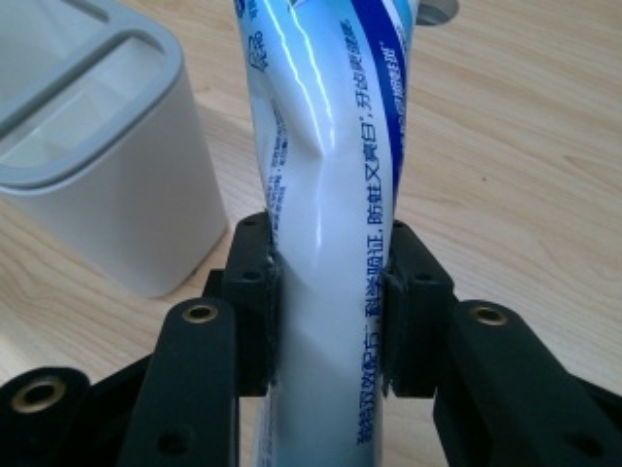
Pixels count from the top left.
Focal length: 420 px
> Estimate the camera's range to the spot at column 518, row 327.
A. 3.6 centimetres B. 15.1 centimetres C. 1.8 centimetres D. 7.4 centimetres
D. 7.4 centimetres
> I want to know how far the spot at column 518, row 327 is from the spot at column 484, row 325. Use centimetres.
0.5 centimetres
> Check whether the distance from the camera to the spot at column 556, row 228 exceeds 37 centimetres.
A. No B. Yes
A. No
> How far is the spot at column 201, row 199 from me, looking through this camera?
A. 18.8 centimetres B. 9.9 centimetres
A. 18.8 centimetres
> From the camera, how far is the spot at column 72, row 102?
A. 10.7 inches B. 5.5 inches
B. 5.5 inches
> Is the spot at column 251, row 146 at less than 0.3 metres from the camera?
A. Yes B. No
A. Yes
